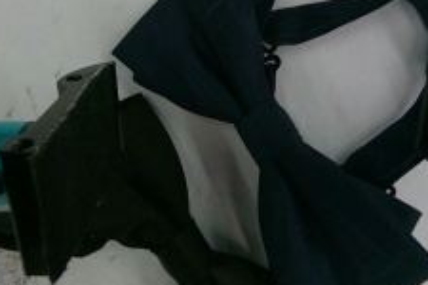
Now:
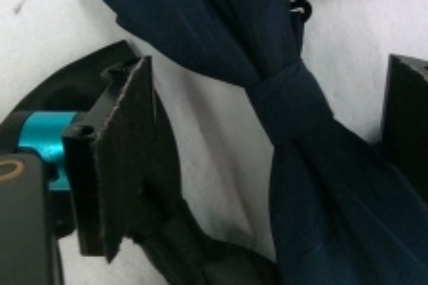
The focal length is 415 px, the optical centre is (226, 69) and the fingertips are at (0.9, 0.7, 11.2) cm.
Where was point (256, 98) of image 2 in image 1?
[242, 130]
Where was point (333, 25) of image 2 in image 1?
[301, 73]
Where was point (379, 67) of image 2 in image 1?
[341, 103]
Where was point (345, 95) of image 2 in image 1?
[315, 127]
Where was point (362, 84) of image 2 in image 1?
[328, 117]
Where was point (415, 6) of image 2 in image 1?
[363, 55]
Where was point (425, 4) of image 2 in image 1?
[370, 53]
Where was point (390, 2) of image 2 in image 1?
[344, 53]
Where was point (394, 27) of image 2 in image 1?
[349, 72]
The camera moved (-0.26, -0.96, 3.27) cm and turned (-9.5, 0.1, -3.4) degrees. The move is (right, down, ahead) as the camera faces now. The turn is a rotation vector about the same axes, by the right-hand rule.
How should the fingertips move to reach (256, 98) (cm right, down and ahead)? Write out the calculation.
Same point in image 1: (242, 130)
Lens distortion: small
Corrected for the turn = (242, 130) rotated by (9.5, -0.1, 3.4) degrees = (240, 62)
Shift in y = 62 - 98 = -36 px
Pixels from centre = 62 - 69 = -7 px
Depth = (focal length * move down - pixels from centre * move ahead) / shift = (415 * (-0.96) - (-7) * 3.27) / (-36) = (-398.4 - (-22.89)) / (-36) = -375.51 / (-36) = 10.4 cm
Right of the camera = (x - centre x) * depth / focal length = (256 - 226) * 10.4 / 415 = 0.8 cm
Down from the camera = (y - centre y) * depth / focal length = (98 - 69) * 10.4 / 415 = 0.7 cm
From the fingertips = (right, down, depth) - fingertips = (0.8, 0.7, 10.4) - (0.9, 0.7, 11.2) = (-0.1, 0.0, -0.8) cm
Between the fingers? yes
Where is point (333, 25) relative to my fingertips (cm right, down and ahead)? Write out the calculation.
Same point in image 1: (301, 73)
Lens distortion: small
Corrected for the turn = (301, 73) rotated by (9.5, -0.1, 3.4) degrees = (303, 8)
Shift in x = 303 - 333 = -30 px
Pixels from centre = 303 - 226 = 77 px
Depth = (focal length * move right - pixels from centre * move ahead) / shift = (415 * (-0.26) - 77 * 3.27) / (-30) = (-107.9 - 251.79) / (-30) = -359.69 / (-30) = 12.0 cm
Right of the camera = (x - centre x) * depth / focal length = (333 - 226) * 12.0 / 415 = 3.1 cm
Down from the camera = (y - centre y) * depth / focal length = (25 - 69) * 12.0 / 415 = -1.3 cm
From the fingertips = (right, down, depth) - fingertips = (3.1, -1.3, 12.0) - (0.9, 0.7, 11.2) = (2.2, -2.0, 0.8) cm
Between the fingers? maybe
